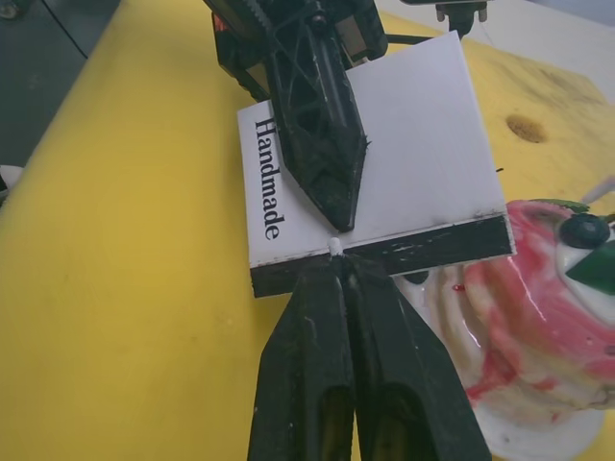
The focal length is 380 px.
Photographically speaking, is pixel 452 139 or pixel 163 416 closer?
pixel 452 139

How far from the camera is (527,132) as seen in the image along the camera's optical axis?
34.2 centimetres

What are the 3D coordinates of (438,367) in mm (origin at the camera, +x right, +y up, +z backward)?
(22, -24, -64)

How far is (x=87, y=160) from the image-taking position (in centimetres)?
19.7

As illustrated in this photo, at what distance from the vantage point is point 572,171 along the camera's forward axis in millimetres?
324

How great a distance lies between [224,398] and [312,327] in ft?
0.33

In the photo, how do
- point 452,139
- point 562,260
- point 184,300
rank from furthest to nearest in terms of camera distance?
point 184,300, point 562,260, point 452,139

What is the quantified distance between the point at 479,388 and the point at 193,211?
6.09 inches

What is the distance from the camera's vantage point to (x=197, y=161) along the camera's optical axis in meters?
0.22

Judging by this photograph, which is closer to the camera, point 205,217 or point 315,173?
point 315,173

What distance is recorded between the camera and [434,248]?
107 mm

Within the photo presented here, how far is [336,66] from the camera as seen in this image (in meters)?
0.13

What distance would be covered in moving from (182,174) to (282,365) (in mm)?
167

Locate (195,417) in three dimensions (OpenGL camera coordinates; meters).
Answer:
(-0.042, -0.072, -0.144)

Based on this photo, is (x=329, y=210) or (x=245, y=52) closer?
(x=329, y=210)

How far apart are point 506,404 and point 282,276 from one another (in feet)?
0.36

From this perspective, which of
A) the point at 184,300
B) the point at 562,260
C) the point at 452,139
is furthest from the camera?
the point at 184,300

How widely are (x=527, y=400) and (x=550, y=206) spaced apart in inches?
3.12

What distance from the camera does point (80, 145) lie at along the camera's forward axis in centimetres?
20.2

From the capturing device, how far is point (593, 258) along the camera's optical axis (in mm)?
132

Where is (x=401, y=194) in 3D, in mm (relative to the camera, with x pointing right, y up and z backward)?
(28, 10, -114)

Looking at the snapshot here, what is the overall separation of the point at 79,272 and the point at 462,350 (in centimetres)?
16.8

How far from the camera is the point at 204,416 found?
5.71 inches
